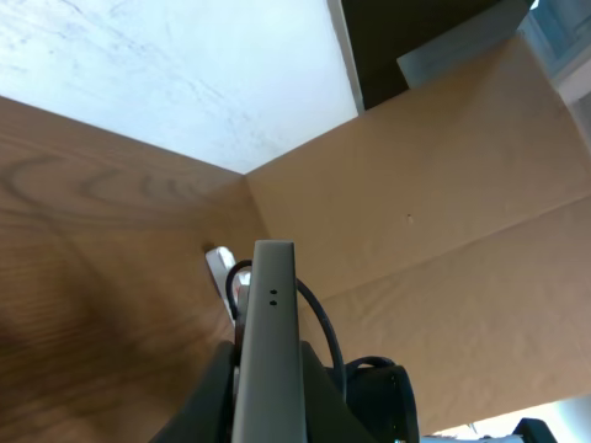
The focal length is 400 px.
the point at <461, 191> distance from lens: 98 centimeters.
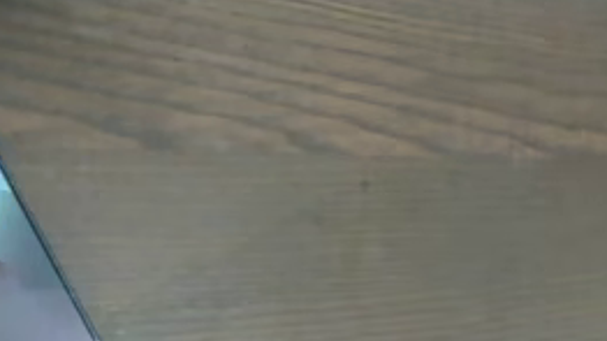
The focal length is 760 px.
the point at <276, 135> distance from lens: 40 centimeters.
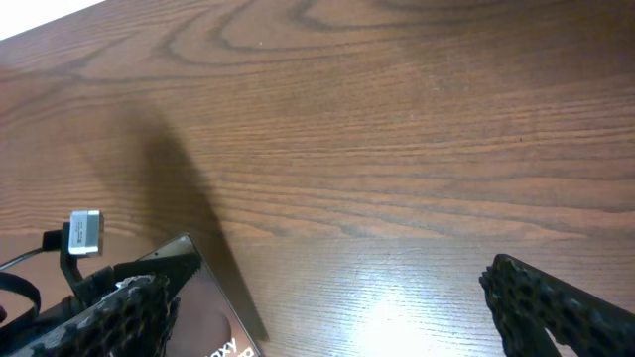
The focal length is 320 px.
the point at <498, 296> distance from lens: 8 centimeters.
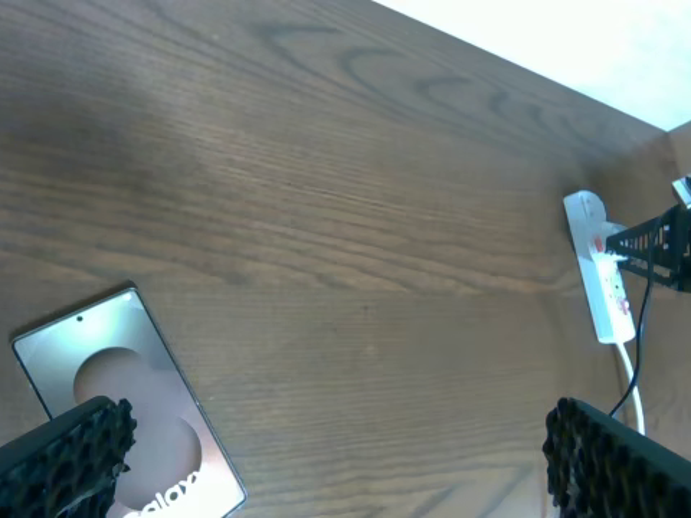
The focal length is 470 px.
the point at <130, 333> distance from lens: 30 centimeters.
